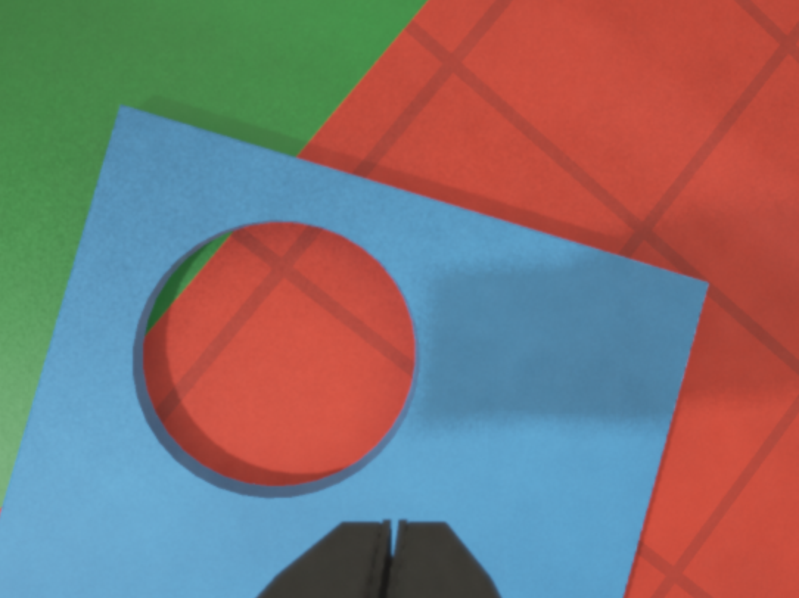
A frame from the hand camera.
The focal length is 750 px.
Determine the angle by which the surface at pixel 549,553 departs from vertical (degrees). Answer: 90
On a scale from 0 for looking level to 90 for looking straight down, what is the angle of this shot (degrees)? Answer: 84
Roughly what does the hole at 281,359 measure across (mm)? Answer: 55
